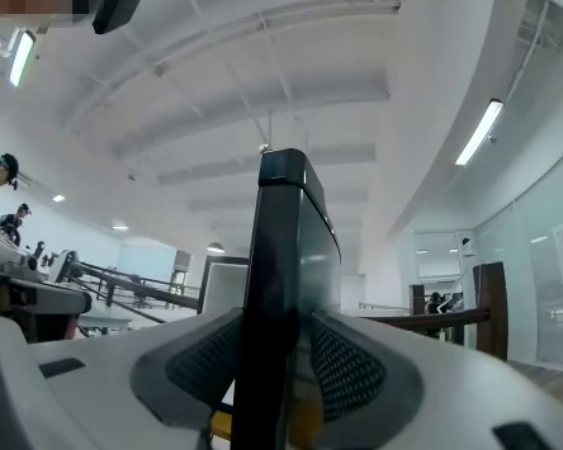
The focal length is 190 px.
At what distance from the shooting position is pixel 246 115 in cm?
274.8

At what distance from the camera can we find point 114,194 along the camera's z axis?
184.19 inches

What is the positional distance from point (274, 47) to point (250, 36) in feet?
1.30

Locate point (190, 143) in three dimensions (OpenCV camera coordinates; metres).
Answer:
(-1.917, -1.698, 3.608)

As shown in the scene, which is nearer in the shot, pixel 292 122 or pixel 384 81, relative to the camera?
pixel 384 81

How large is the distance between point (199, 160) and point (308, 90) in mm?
2966

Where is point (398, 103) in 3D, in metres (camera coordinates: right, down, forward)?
(1.433, -1.453, 1.858)

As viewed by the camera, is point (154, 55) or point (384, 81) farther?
point (384, 81)

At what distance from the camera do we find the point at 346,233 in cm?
667.1

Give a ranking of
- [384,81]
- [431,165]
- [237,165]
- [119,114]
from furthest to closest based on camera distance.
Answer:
[237,165]
[119,114]
[384,81]
[431,165]

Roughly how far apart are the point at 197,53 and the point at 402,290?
15.600 feet

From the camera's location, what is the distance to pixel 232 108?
9.005ft

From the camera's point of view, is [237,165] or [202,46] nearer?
[202,46]

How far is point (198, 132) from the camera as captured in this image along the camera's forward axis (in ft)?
9.87

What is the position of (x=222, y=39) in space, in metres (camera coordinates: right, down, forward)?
(-0.664, -2.081, 1.565)

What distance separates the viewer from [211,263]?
23.75 inches

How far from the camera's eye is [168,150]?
3801 millimetres

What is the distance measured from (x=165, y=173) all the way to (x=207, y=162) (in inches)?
59.56

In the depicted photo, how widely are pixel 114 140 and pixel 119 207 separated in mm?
2557

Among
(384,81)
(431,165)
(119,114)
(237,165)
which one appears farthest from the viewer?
(237,165)

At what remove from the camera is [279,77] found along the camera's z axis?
2.21 meters

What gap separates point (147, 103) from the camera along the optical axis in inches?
97.86

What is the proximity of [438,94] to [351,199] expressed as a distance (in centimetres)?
397.0
